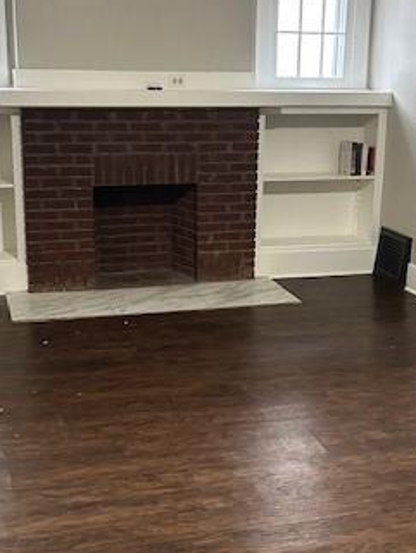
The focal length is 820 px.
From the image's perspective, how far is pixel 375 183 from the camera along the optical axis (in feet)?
18.6

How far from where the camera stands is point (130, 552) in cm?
248

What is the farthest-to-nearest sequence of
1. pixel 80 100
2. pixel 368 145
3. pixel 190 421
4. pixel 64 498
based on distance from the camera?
pixel 368 145 > pixel 80 100 > pixel 190 421 > pixel 64 498

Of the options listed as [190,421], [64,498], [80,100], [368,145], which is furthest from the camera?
[368,145]

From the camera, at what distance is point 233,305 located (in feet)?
16.4

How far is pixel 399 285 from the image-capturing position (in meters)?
5.46

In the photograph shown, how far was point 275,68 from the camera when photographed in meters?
5.67

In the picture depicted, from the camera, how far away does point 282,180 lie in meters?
5.55

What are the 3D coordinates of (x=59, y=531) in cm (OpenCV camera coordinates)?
(-47, 80, 258)

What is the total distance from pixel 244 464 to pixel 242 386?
747 millimetres

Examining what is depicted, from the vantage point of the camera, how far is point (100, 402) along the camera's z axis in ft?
11.6

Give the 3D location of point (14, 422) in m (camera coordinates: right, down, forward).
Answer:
(-0.79, 0.60, 3.34)

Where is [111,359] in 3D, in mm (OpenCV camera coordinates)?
(-479, 411, 4063)

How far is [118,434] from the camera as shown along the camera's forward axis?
325 cm

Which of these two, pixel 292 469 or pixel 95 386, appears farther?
pixel 95 386

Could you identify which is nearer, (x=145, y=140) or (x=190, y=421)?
(x=190, y=421)

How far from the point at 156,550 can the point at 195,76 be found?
11.7 ft

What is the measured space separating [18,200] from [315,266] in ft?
6.78

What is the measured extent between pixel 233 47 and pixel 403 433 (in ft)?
10.0

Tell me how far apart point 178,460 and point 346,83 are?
3627 mm

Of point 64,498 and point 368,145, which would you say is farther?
point 368,145

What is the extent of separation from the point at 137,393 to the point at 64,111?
2057 mm

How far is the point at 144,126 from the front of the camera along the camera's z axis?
5.11 meters
